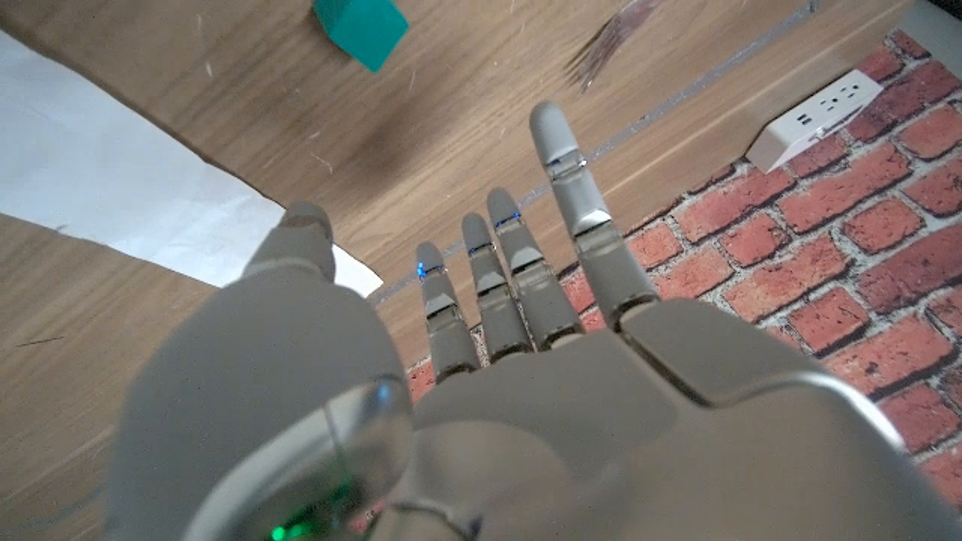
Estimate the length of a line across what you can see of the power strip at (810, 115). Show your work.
Real size ≈ 5.2 cm
Endpoints: (802, 103), (823, 135)
Size in the image = √((823 − 802)² + (135 − 103)²) = 38 px
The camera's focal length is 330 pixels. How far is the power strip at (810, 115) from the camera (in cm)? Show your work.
Distance from the camera = focal length × real size / size in the image = 330 × 5.2 / 38 = 45.2 cm
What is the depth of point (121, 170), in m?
0.16
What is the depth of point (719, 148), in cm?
48.6
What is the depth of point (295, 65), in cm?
16.3
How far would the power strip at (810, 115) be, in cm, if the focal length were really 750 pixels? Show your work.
Distance from the camera = focal length × real size / size in the image = 750 × 5.2 / 38 = 102.6 cm
